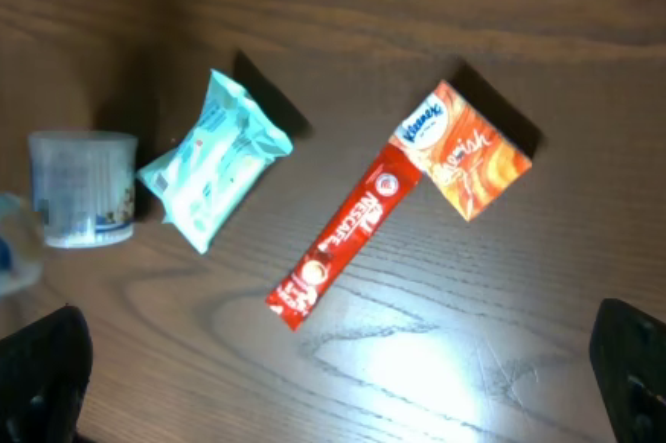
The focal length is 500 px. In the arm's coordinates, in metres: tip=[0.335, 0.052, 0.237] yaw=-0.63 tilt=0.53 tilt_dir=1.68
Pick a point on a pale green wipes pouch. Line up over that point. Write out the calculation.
Pale green wipes pouch: at (203, 175)
Where the gripper would land: (466, 210)
Offset right in the image ≈ -0.190 m
Offset up in the image ≈ 0.016 m
Image right, in the arm's axes = (cos(yaw), sin(yaw)) = (cos(-0.63), sin(-0.63)) = (0.808, -0.589)
Image up, in the arm's axes = (-sin(yaw), cos(yaw)) = (0.589, 0.808)
Move = offset right × image right + offset up × image up = -0.190 × (0.808, -0.589) + 0.016 × (0.589, 0.808) = (-0.144, 0.125) m
Target = tip + move = (0.335, 0.052) + (-0.144, 0.125) = (0.191, 0.177) m
Distance to move = √((-0.144)² + 0.125²) = 0.191 m
Lined up to begin with (within 0.02 m)? 0.191 ≥ 0.02, so no
